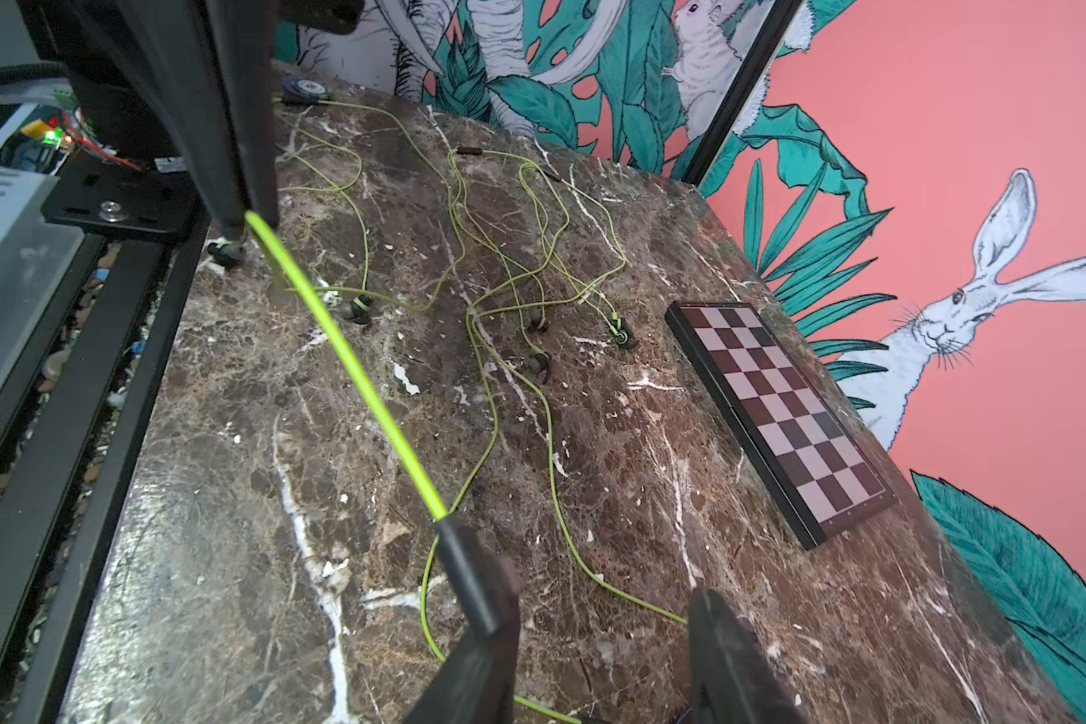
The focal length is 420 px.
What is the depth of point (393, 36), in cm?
58.4
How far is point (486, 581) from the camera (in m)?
0.08
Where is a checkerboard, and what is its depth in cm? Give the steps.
Pixel: (825, 486)
Edges: (712, 303), (852, 525)
Apparent span = √((852 - 712)² + (525 - 303)²) = 262 px
True span ≈ 27.2 cm
Distance from the camera = focal length · true span / apparent span = 420 · 27.2 / 262 = 43.6 cm
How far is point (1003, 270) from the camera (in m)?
0.49
